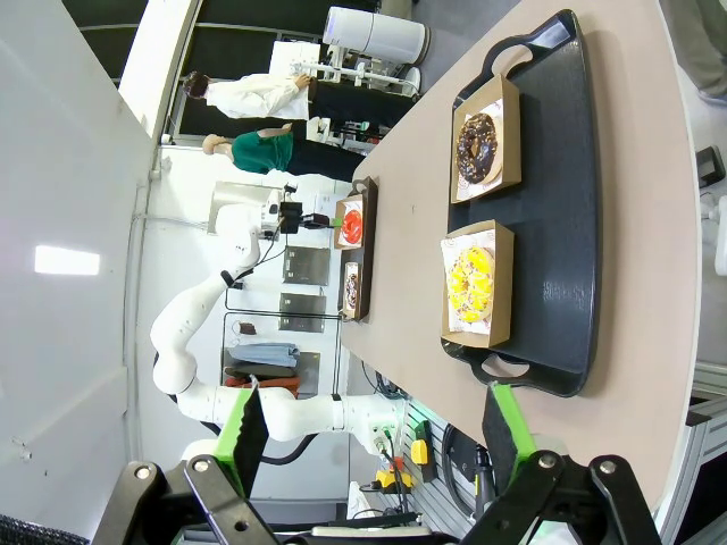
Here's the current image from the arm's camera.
distance from camera to the surface at column 420, row 28?
2.97 m
Compute the depth of the surface at column 633, row 143 in camera coordinates.
0.29 m
If I'm looking through this camera, how far away is the surface at column 649, row 134?
0.27 m
How much distance separates the camera from the surface at column 370, row 53?
3.06 m
